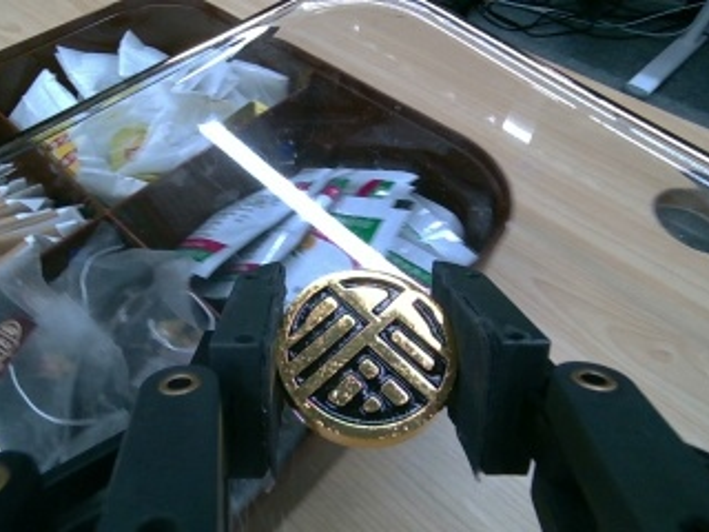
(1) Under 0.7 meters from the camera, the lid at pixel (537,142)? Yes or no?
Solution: yes
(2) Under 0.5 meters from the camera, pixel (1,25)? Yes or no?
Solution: yes
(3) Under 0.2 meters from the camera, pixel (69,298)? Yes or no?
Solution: yes
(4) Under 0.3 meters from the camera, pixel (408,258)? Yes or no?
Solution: yes
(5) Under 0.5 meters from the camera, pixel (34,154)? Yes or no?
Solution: yes
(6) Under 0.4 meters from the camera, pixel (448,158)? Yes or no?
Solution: yes
